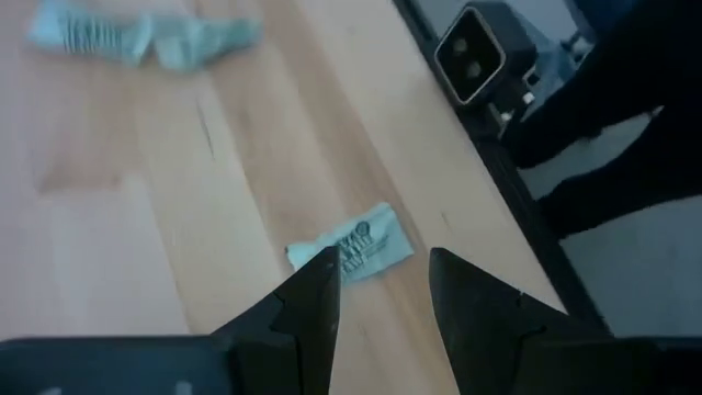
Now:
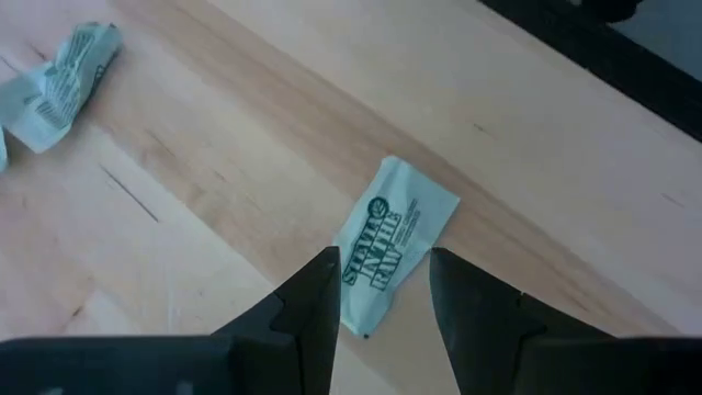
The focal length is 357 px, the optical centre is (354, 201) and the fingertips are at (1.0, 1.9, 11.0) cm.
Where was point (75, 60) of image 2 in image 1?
[226, 33]
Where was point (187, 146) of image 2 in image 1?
[261, 124]
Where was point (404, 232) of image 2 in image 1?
[371, 250]
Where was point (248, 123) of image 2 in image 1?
[309, 135]
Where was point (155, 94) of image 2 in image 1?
[259, 83]
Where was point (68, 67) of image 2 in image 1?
[219, 34]
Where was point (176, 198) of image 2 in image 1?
[235, 150]
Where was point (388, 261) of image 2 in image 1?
[352, 262]
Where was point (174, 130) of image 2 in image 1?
[260, 110]
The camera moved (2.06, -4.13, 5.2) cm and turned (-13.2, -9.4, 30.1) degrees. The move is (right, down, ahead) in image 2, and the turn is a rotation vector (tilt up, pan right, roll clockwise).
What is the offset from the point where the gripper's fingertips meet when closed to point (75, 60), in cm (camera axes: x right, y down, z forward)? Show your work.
Match in image 1: (226, 33)
Lens distortion: small
Corrected for the turn = (226, 33) rotated by (13.2, 9.4, -30.1) degrees = (185, 20)
Parallax in x = 185 - 75 = 110 px
Pixels from centre = 185 - 354 = -169 px
Depth = (focal length · move right - pixels from centre · move ahead) / parallax = (357 · 2.06 - (-169) · 5.2) / 110 = (735.42 - (-878.8)) / 110 = 1614.22 / 110 = 14.7 cm
Right of the camera ≈ -11.7 cm
Down from the camera ≈ -5.8 cm
Offset = (right, down, depth) - fingertips = (-11.7, -5.8, 14.7) - (1.0, 1.9, 11.0) = (-12.7, -7.7, 3.7) cm
Between the fingers? no
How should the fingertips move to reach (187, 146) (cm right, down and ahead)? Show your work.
Match in image 1: (261, 124)
Lens distortion: small
Corrected for the turn = (261, 124) rotated by (13.2, 9.4, -30.1) degrees = (268, 86)
Parallax in x = 268 - 187 = 81 px
Pixels from centre = 268 - 354 = -86 px
Depth = (focal length · move right - pixels from centre · move ahead) / parallax = (357 · 2.06 - (-86) · 5.2) / 81 = (735.42 - (-447.2)) / 81 = 1182.62 / 81 = 14.6 cm
Right of the camera = (x - centre x) · depth / focal length = (187 - 354) · 14.6 / 357 = -6.8 cm
Down from the camera = (y - centre y) · depth / focal length = (146 - 201) · 14.6 / 357 = -2.2 cm
Offset = (right, down, depth) - fingertips = (-6.8, -2.2, 14.6) - (1.0, 1.9, 11.0) = (-7.8, -4.1, 3.6) cm
Between the fingers? no
